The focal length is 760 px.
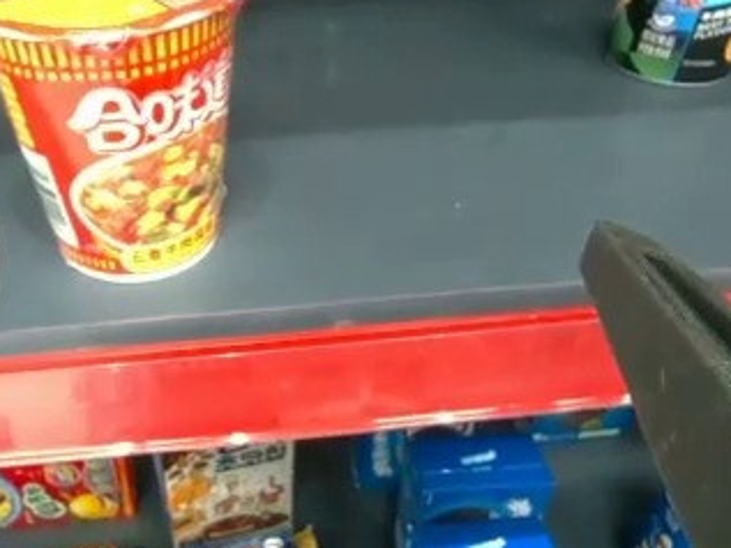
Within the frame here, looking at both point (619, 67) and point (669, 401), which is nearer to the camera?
point (669, 401)

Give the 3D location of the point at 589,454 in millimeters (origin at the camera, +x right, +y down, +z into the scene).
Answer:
(189, 158, 698)

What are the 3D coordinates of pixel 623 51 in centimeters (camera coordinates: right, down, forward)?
(13.5, -11.9, 43.8)

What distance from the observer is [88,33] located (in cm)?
20.0

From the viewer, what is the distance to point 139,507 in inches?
23.19

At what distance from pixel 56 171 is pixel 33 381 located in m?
0.073

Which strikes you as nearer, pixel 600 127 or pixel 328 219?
pixel 328 219

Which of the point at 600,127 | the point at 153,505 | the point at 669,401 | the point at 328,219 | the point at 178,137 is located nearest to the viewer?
the point at 669,401

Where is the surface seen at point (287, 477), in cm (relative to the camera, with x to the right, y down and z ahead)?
(-6.2, 15.8, 57.9)

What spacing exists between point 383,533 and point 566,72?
1.260ft

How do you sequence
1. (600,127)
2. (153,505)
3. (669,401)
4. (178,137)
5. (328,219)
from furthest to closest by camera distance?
(153,505), (600,127), (328,219), (178,137), (669,401)

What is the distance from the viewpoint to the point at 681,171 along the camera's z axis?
36.8cm

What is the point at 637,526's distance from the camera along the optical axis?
655mm

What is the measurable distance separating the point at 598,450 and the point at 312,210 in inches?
18.97

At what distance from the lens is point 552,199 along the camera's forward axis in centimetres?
33.9

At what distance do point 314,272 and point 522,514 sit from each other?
309mm

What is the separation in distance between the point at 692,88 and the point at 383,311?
0.254 m

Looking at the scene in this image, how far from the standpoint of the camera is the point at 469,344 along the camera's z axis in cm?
28.5

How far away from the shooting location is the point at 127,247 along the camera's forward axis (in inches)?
10.29

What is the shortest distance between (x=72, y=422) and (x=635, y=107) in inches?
12.48

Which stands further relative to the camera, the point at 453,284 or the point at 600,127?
the point at 600,127

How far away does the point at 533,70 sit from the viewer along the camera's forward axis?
43.3cm

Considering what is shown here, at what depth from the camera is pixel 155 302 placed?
0.869 ft
